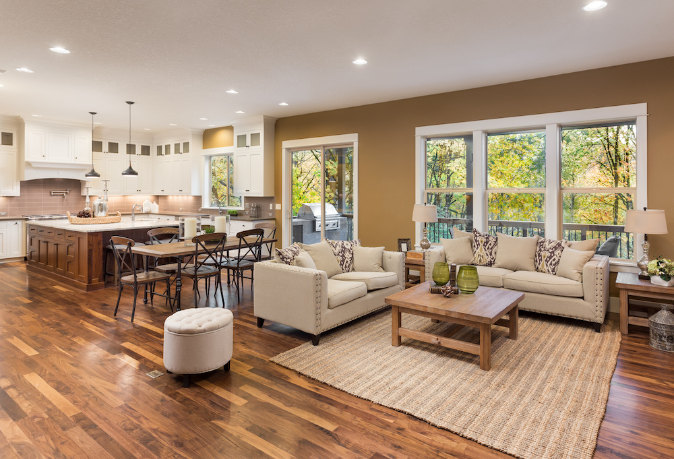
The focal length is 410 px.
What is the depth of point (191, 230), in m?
5.078
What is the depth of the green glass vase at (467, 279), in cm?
369.5
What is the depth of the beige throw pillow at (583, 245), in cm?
443.4
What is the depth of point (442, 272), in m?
3.727
